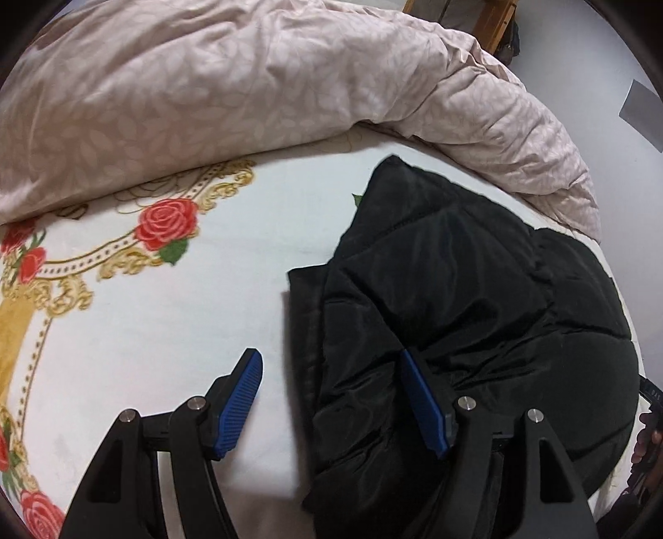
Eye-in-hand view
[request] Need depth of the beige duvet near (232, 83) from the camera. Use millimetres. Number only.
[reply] 169
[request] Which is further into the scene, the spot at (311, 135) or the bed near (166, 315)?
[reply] spot at (311, 135)
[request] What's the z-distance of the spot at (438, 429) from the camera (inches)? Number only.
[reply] 2.4
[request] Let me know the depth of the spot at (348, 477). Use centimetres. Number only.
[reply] 8.1
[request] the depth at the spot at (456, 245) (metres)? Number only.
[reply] 0.133
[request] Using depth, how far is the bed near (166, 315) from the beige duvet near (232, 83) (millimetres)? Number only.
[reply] 199
